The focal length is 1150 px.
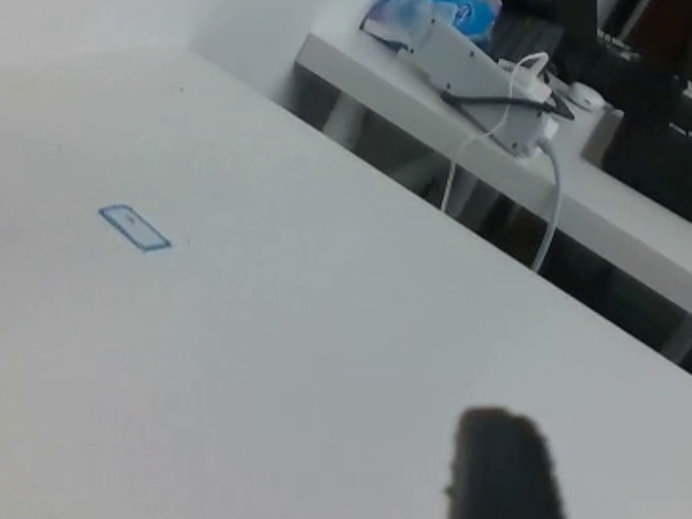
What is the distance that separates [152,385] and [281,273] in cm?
14.6

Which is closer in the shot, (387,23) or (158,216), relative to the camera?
(158,216)

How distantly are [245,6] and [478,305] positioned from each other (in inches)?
12.66

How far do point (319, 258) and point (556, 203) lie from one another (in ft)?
1.161

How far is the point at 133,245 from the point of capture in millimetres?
549

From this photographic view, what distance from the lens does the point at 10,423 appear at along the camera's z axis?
40.4 centimetres

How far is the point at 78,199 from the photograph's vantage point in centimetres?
56.6

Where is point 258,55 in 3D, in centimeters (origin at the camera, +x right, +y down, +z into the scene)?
(-6.9, -16.2, 90.9)

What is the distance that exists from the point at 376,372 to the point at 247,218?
132mm

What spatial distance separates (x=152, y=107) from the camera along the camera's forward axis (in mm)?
710

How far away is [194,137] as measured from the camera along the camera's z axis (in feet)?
2.286

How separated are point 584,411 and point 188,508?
0.878ft

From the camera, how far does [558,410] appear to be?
59.5cm

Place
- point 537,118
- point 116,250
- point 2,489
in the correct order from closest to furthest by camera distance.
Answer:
point 2,489 → point 116,250 → point 537,118

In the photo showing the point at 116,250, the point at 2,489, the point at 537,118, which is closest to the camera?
the point at 2,489

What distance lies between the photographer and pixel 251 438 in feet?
1.502

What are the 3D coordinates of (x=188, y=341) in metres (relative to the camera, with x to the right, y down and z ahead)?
(-0.068, 0.036, 0.499)

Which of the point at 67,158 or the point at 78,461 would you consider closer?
the point at 78,461

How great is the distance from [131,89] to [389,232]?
0.185 meters

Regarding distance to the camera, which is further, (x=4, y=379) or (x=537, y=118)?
(x=537, y=118)

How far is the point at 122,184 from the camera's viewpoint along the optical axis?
1.970 ft

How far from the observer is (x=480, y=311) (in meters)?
0.659

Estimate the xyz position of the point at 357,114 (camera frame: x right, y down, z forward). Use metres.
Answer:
(0.010, -0.130, 1.026)
